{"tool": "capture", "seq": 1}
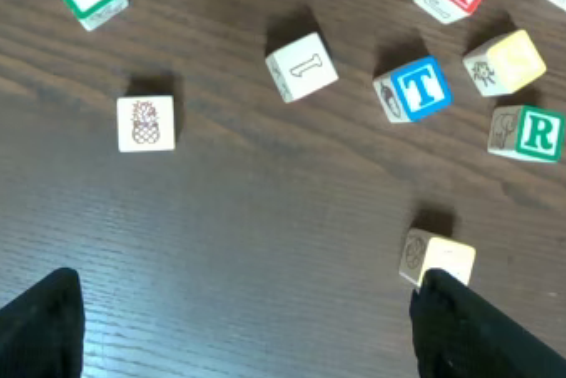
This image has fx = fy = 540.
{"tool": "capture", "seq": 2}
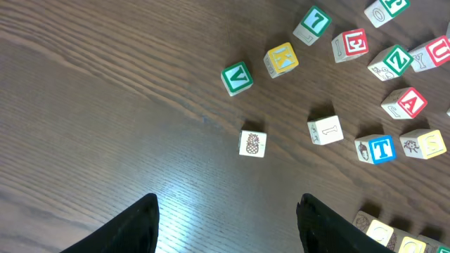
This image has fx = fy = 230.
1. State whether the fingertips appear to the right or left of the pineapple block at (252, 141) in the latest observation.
left
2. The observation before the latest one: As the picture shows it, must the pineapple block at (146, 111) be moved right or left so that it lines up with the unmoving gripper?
right
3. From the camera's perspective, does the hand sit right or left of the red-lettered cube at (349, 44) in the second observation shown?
left
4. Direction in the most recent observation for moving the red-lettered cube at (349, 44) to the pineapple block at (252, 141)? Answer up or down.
down
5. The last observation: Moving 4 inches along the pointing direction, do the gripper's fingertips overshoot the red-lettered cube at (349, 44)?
no
